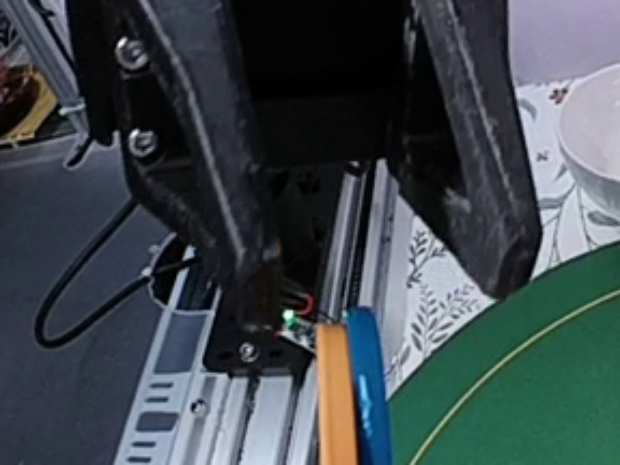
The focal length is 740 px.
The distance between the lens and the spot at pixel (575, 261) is 0.425 metres.
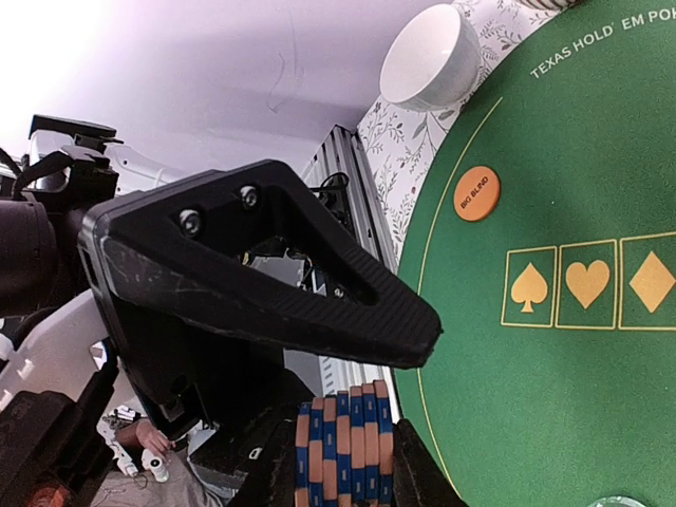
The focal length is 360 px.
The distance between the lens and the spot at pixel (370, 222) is 0.434 metres.
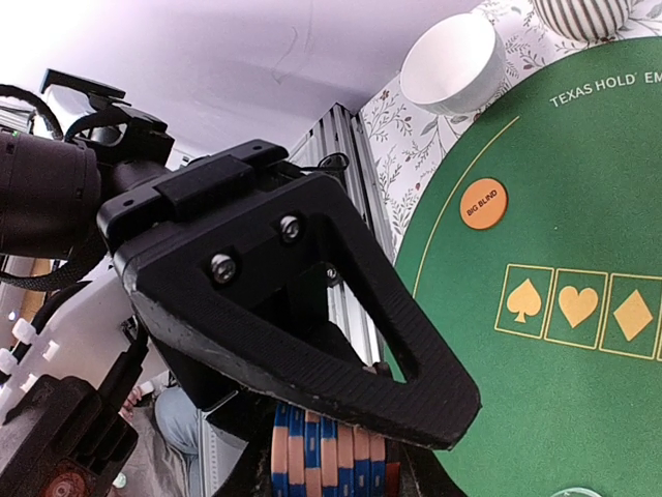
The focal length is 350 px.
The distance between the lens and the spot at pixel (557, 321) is 0.223 metres.
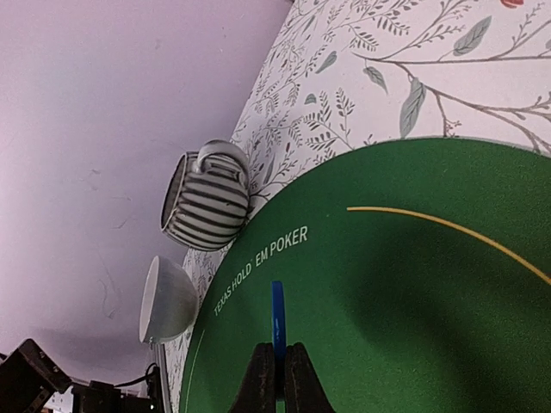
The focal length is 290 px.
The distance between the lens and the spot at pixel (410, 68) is 0.149 metres.
